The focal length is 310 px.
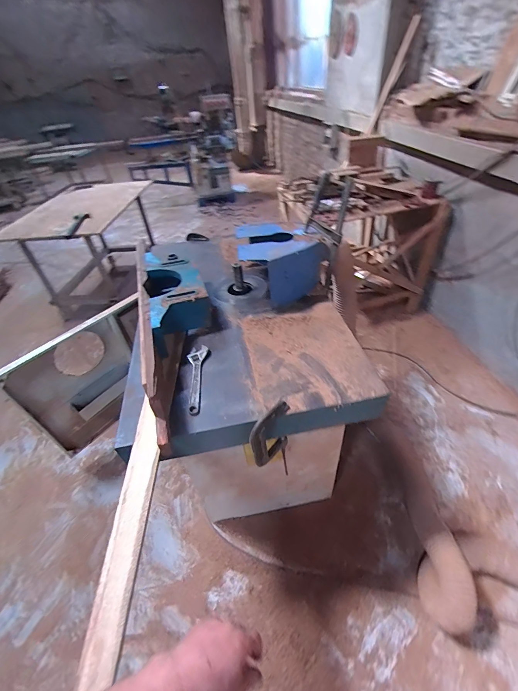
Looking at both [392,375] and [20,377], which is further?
[392,375]

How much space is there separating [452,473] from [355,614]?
2.268 feet

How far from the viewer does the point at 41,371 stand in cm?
122.9

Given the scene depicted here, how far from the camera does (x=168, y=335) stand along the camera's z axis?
3.063 ft

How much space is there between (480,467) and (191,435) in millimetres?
1336

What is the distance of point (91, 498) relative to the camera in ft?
4.46

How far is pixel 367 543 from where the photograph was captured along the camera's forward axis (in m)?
1.20

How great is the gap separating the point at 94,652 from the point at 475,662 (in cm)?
115.6

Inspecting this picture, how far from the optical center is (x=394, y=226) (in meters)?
2.35

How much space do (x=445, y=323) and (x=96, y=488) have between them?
2171 millimetres

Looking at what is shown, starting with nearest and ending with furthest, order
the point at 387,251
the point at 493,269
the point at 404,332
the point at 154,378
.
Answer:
1. the point at 154,378
2. the point at 493,269
3. the point at 404,332
4. the point at 387,251

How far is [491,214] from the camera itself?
1.52 meters

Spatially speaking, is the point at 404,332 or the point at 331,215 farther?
the point at 404,332

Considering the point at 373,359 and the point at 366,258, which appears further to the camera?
the point at 366,258

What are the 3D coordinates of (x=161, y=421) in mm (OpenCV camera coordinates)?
(-209, 162, 656)

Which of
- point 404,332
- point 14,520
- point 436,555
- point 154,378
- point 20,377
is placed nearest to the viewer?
point 154,378

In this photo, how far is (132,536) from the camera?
55.0cm

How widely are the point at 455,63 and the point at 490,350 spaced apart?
5.506ft

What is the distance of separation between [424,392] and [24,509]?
2020 millimetres

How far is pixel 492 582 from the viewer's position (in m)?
1.04

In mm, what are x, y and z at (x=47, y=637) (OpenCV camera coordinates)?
(-706, 977, 1028)

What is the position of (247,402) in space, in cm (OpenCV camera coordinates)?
(-2.9, 14.2, 76.3)

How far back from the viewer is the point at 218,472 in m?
1.02
